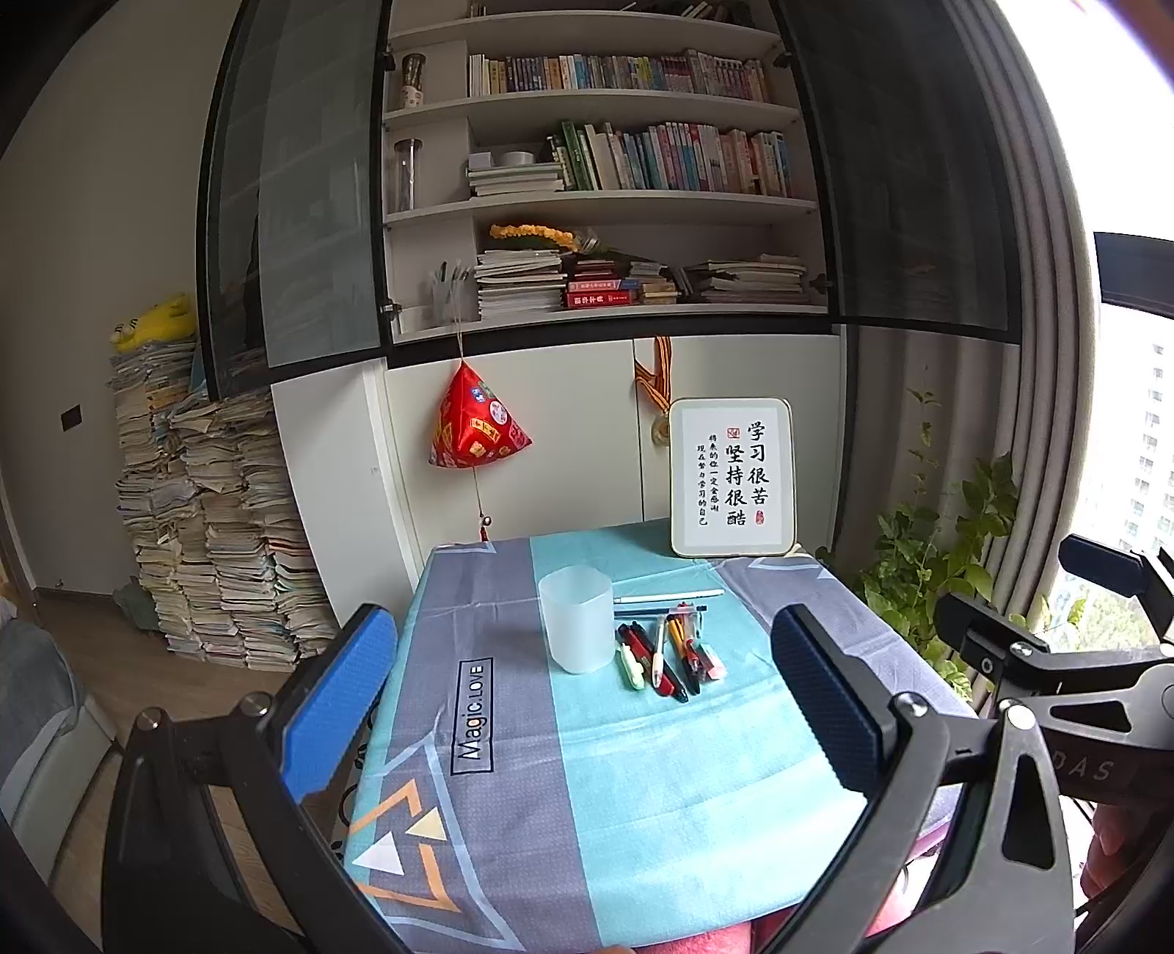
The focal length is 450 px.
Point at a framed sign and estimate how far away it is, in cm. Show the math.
Position in the image: (732, 477)
Edges: (731, 398), (734, 556)
Apparent size = √((734 − 731)² + (556 − 398)²) = 158 px
True size ≈ 24.3 cm
Distance from the camera = focal length × true size ÷ apparent size = 450 × 24.3 ÷ 158 = 69.2 cm
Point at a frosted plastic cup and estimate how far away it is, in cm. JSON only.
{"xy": [577, 621], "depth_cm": 43.0}
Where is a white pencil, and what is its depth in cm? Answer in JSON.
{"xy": [668, 596], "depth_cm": 57.0}
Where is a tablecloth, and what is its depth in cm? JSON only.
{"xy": [646, 793], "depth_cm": 30.1}
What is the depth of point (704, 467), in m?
0.67
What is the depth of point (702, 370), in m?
0.93
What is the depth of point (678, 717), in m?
0.38
